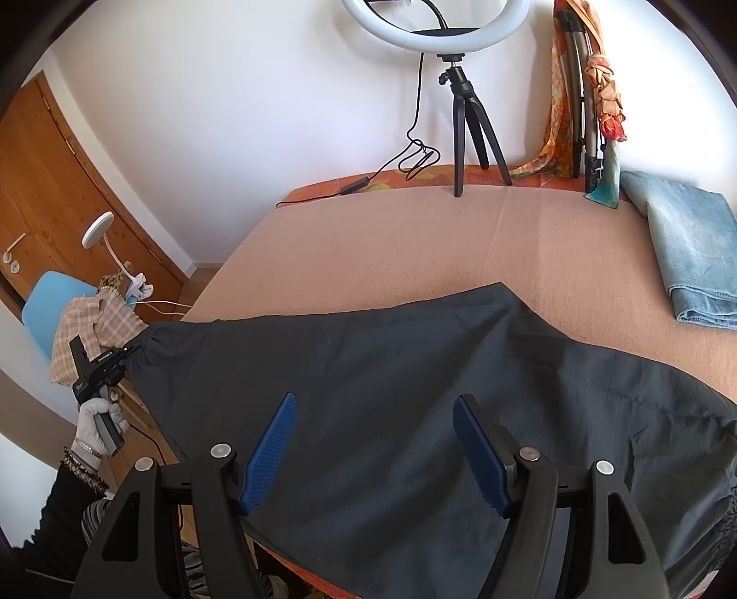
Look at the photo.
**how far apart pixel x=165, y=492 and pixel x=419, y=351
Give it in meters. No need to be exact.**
I get 0.23m.

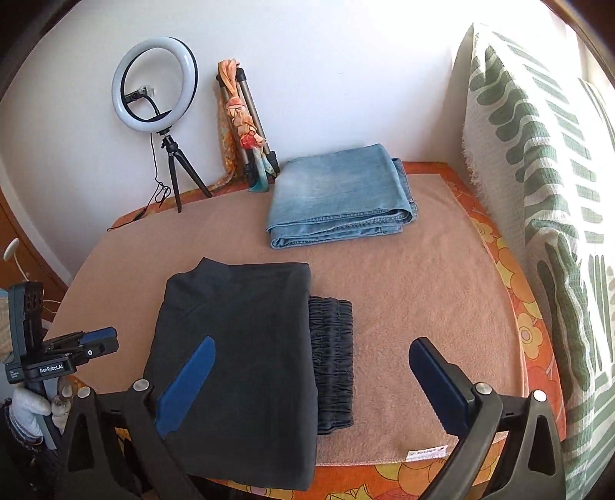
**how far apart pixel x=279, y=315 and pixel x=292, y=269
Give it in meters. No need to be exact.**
I get 0.08m.

